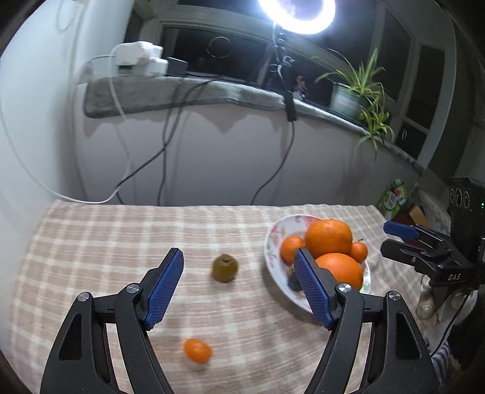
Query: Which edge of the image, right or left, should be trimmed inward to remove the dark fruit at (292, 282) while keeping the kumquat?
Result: right
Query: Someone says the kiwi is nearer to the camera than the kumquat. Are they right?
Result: no
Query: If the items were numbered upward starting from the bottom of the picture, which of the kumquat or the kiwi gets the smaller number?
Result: the kumquat
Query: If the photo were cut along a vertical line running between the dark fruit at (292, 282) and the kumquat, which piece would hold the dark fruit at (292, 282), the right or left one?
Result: right
